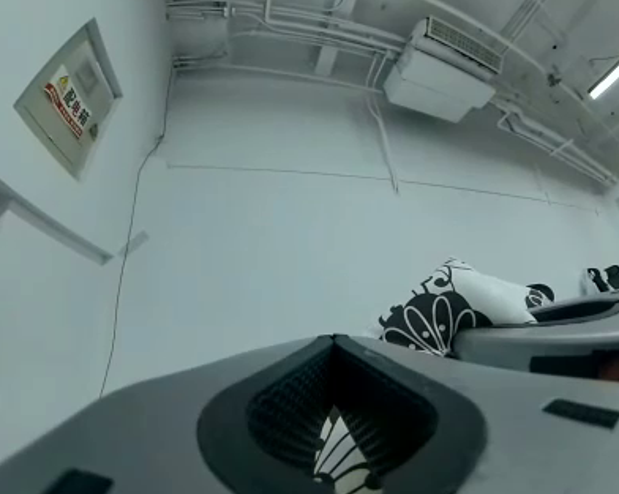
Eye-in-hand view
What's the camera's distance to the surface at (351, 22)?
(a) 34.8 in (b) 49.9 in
(b)
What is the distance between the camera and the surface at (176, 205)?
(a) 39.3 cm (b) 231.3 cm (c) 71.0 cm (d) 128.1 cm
(d)
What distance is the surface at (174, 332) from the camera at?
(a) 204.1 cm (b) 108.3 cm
(b)
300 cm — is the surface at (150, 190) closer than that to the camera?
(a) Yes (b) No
(a)
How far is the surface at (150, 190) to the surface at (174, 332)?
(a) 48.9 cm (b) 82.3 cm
(b)
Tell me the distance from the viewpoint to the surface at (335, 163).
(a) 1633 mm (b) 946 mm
(a)
